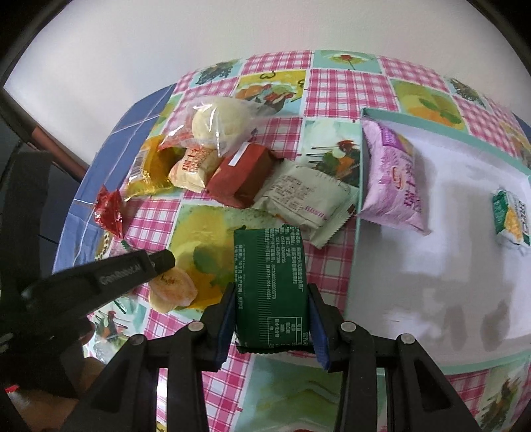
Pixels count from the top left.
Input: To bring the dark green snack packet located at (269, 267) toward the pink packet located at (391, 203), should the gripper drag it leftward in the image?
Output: No.
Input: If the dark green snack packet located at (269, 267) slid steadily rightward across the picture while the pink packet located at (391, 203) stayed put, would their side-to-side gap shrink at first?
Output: Yes.
